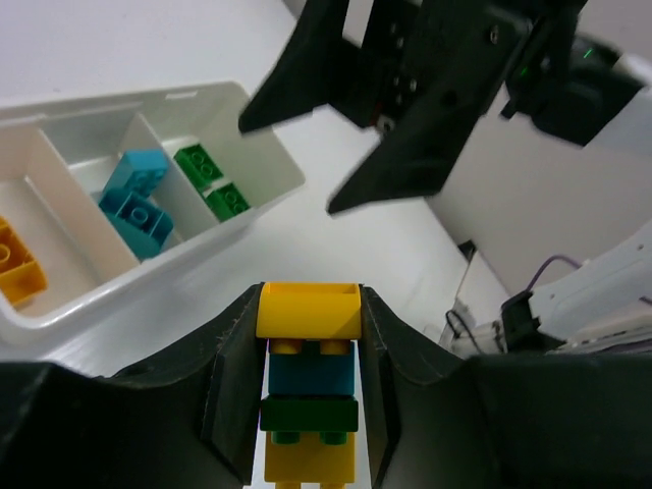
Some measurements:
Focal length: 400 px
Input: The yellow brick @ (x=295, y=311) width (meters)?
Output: 0.018
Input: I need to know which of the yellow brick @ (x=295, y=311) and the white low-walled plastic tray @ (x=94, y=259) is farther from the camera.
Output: white low-walled plastic tray
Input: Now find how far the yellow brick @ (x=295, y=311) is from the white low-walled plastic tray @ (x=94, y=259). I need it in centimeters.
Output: 27.4
